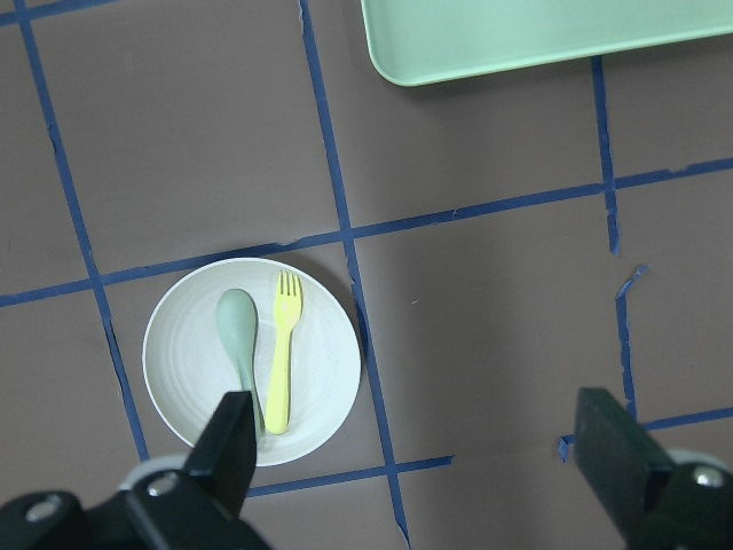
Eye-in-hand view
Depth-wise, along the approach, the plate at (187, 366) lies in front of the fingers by 0.33 m.
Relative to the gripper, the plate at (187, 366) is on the left.
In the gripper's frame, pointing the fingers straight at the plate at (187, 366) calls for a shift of 0.20 m left and 0.12 m down.
